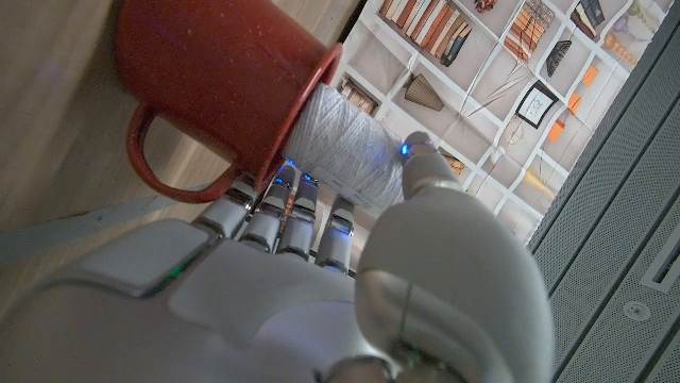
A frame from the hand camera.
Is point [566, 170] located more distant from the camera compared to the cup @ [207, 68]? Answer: Yep
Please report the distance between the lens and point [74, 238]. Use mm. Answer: Around 142 millimeters
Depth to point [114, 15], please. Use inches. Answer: Around 3.7 inches
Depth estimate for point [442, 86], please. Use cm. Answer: Around 70.8 centimeters
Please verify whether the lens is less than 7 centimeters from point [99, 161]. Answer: Nope
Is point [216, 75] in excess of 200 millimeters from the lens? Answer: Nope
